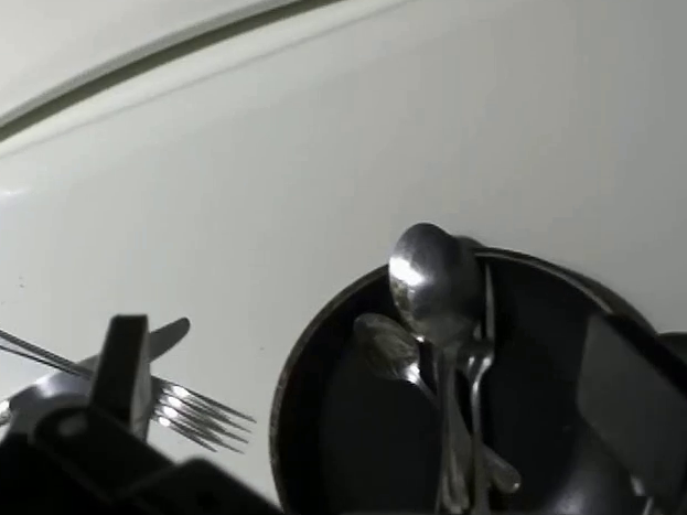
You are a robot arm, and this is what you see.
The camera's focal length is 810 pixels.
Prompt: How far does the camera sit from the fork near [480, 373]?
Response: 458 millimetres

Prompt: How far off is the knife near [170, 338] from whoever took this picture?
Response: 443 millimetres

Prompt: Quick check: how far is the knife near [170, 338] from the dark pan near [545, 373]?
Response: 206 millimetres

